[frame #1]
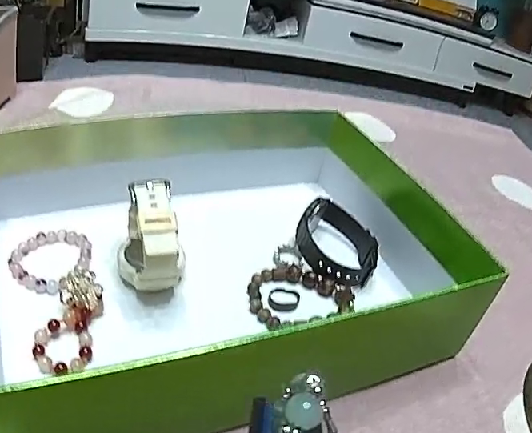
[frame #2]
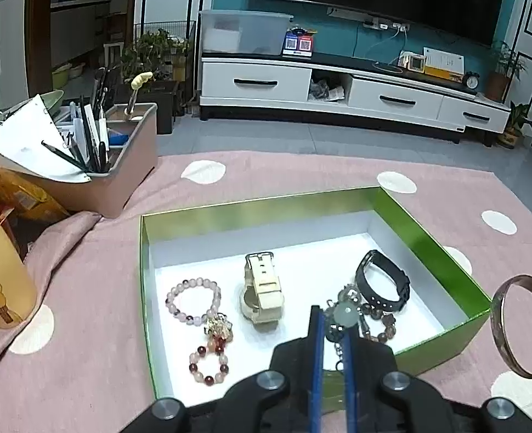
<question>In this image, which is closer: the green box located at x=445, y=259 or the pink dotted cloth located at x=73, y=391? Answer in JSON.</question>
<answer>{"answer": "pink dotted cloth"}</answer>
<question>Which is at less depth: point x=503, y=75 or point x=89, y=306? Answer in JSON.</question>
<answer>{"answer": "point x=89, y=306"}</answer>
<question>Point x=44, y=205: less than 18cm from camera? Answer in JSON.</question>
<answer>{"answer": false}</answer>
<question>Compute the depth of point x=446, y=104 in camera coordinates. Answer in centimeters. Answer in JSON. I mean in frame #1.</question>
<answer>{"answer_cm": 210}</answer>
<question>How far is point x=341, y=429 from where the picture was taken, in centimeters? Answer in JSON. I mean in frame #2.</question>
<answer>{"answer_cm": 22}</answer>
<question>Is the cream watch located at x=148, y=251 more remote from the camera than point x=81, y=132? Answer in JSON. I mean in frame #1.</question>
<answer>{"answer": false}</answer>
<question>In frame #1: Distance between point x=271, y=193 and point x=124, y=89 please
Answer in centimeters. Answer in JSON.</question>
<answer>{"answer_cm": 23}</answer>
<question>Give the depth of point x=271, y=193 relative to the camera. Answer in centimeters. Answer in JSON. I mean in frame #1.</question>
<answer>{"answer_cm": 41}</answer>
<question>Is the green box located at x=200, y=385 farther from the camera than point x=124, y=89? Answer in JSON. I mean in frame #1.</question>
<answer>{"answer": false}</answer>
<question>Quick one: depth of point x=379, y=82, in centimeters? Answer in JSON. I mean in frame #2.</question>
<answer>{"answer_cm": 174}</answer>
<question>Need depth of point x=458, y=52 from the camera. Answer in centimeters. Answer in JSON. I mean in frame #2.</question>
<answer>{"answer_cm": 185}</answer>
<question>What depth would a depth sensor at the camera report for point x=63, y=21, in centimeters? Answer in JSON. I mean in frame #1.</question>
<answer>{"answer_cm": 176}</answer>
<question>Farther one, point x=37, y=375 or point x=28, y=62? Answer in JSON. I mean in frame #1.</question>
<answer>{"answer": "point x=28, y=62"}</answer>
